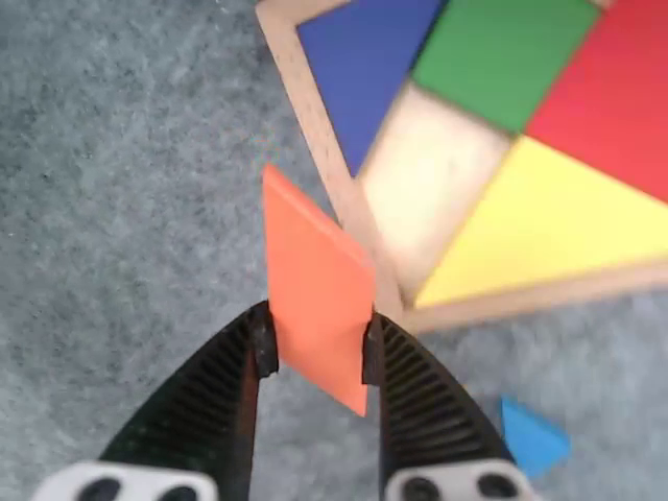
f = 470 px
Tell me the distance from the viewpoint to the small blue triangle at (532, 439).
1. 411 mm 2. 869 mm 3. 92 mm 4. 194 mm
4
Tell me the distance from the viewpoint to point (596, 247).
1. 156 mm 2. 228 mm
1
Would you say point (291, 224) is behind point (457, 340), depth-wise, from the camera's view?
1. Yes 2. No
2
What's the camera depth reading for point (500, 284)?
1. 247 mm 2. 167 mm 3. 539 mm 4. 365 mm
2
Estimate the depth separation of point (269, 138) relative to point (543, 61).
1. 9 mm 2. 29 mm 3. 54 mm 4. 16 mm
2
